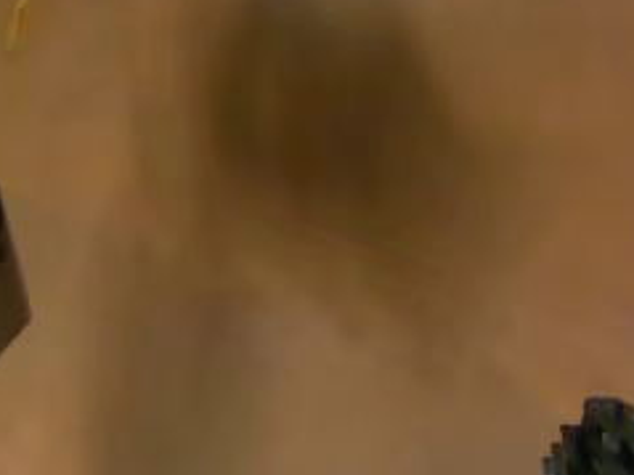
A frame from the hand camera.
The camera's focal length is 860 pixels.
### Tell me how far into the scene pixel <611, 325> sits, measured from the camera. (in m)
0.320m

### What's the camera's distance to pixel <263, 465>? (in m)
0.442m

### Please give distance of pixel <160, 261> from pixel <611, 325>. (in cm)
31.8cm

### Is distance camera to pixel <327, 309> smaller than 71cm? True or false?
true

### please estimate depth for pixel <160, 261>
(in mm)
568mm

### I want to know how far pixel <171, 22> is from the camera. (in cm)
63.6cm

